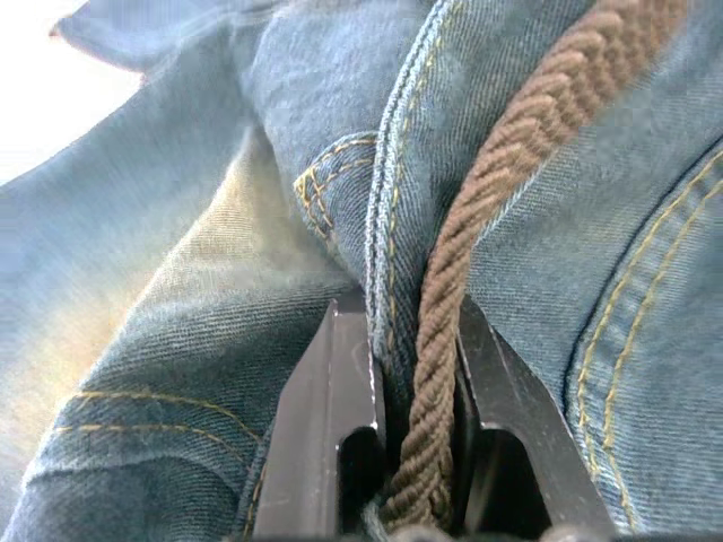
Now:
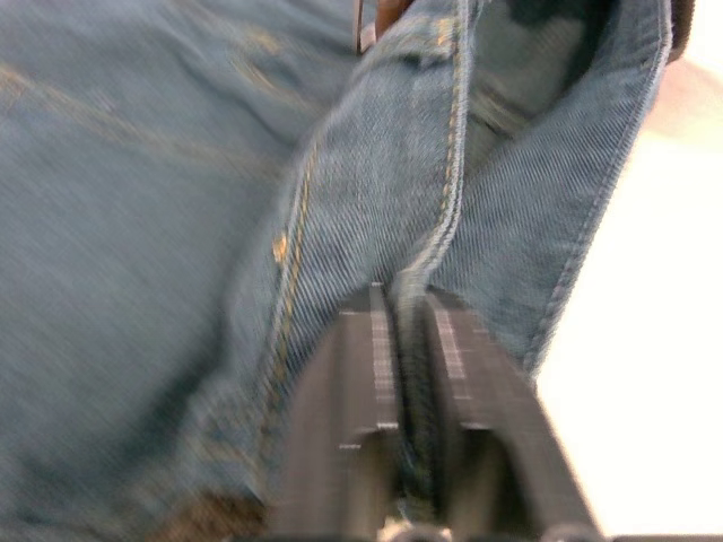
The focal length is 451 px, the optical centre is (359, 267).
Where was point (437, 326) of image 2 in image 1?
moved
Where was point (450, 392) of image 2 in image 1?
on the gripper
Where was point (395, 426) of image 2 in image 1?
on the gripper
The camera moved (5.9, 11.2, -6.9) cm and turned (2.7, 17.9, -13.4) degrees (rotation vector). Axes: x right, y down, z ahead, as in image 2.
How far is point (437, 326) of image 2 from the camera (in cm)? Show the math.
Same point in image 1: it moved, so can't triangulate
Depth ~ 7.5 cm
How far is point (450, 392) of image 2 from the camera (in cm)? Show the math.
Same point in image 1: it moves with the camera, so can't triangulate
Depth ~ 6.5 cm
